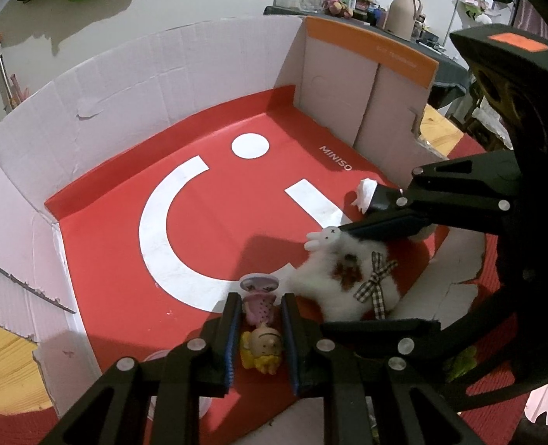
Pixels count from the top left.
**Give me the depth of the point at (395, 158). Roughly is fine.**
18 centimetres

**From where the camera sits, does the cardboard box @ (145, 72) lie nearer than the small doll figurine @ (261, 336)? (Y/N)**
N

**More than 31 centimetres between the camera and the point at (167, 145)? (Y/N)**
N

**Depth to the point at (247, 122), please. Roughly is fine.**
21 centimetres

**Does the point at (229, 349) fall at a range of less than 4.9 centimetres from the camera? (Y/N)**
N

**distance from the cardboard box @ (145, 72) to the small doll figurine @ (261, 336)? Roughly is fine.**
18 centimetres

